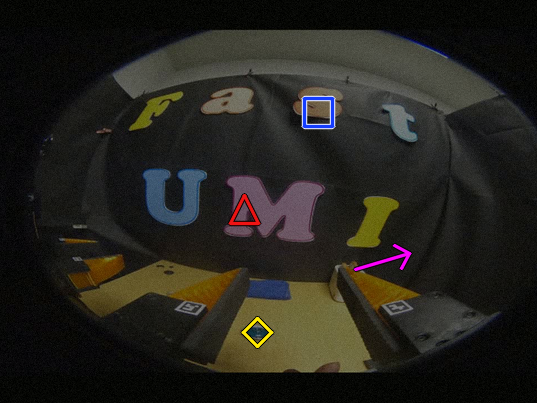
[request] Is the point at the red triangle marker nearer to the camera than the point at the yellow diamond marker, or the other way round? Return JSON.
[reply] {"result": "point at the yellow diamond marker"}
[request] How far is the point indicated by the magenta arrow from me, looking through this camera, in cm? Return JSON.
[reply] {"result_cm": 56.7}
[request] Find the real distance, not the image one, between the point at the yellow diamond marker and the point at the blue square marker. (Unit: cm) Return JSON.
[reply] {"result_cm": 92.3}
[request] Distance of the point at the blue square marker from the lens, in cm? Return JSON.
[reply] {"result_cm": 56.3}
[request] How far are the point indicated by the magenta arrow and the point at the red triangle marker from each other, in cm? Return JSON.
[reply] {"result_cm": 81.6}
